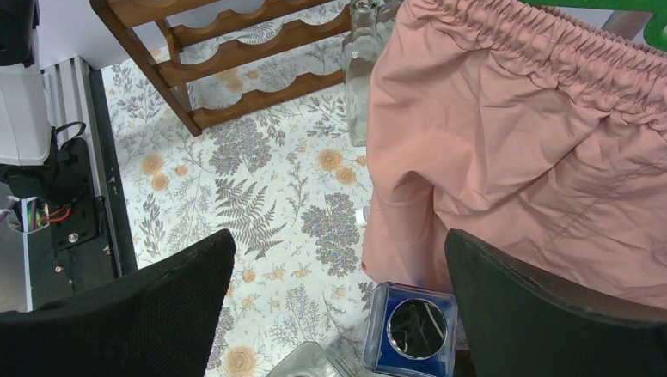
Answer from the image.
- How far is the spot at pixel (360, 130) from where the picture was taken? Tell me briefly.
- Somewhere near 61.7 cm.
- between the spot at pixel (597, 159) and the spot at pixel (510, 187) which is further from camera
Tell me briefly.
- That's the spot at pixel (510, 187).
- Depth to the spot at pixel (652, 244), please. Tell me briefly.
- Around 24.8 cm.
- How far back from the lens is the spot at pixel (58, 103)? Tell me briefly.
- Somewhere near 70.8 cm.
